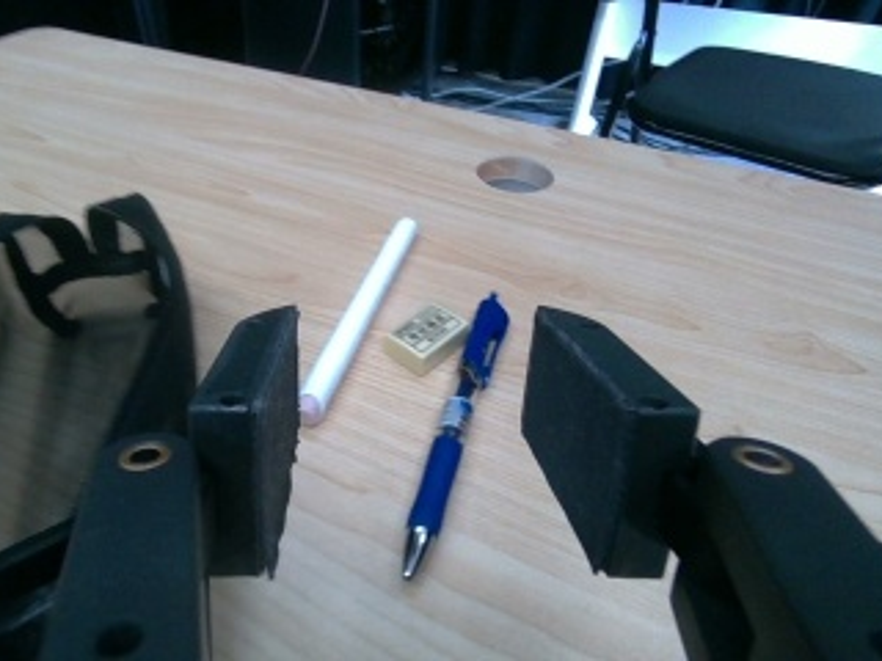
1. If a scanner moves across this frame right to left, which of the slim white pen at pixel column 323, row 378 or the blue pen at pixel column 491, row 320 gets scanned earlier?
the blue pen
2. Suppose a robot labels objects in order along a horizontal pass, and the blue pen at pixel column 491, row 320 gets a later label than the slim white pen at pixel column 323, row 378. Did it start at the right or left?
left
